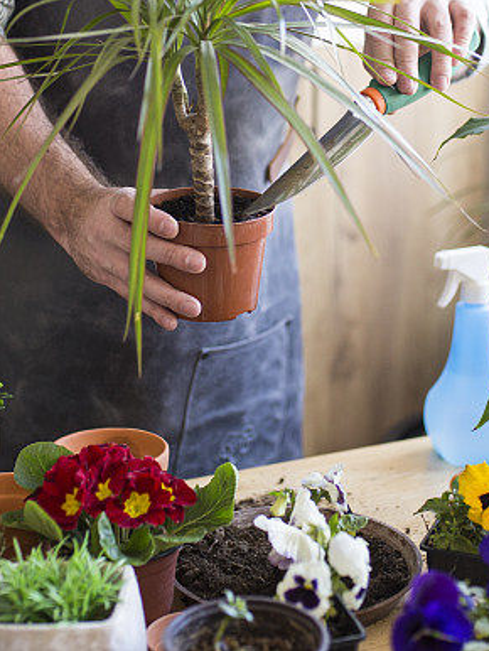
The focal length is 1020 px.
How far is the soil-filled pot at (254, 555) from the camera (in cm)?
89.8
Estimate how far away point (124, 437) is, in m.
0.973
